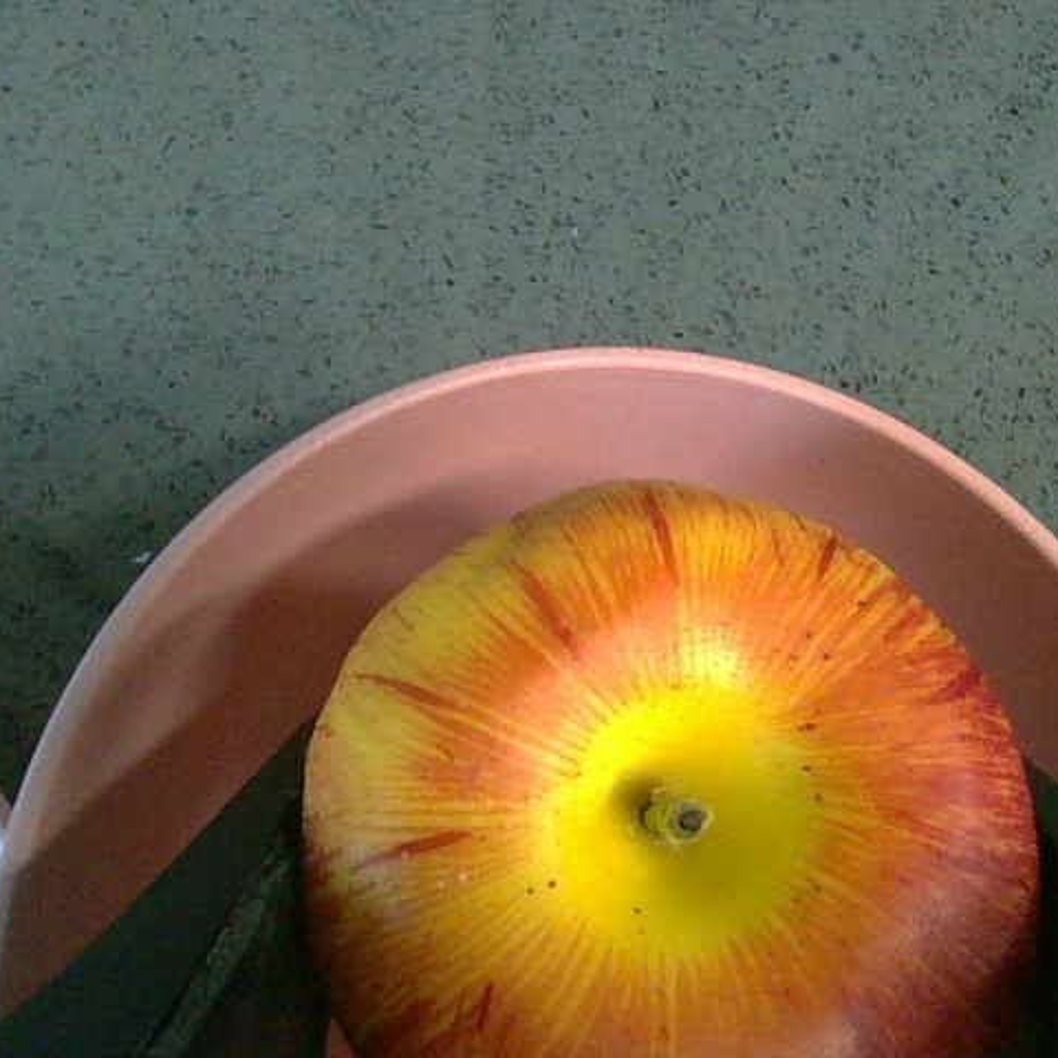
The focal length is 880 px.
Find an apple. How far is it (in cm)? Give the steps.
Position in the image: (666, 783)
Endpoints: (307, 769), (1021, 769)
Size in the image = 1021 - 307 = 714 px
True size: about 6.1 cm
Distance = focal length * true size / size in the image = 880 * 6.1 / 714 = 7.5 cm
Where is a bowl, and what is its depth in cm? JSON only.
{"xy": [221, 651], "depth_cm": 11.0}
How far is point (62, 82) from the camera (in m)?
0.201
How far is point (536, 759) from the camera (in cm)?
7.0
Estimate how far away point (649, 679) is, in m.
0.073
